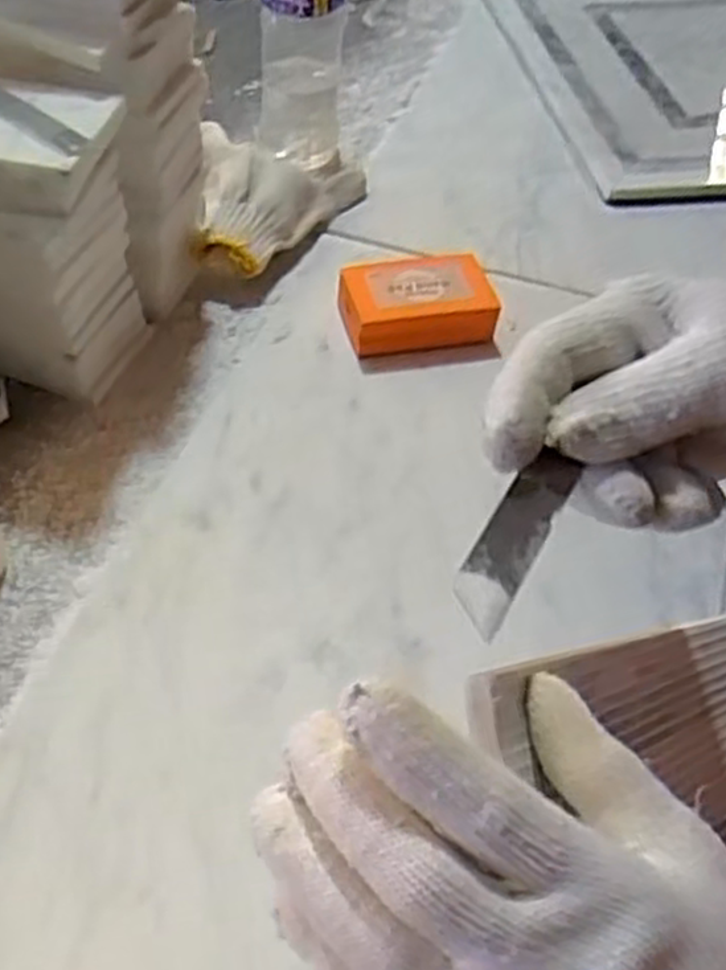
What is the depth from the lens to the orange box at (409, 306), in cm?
62.1
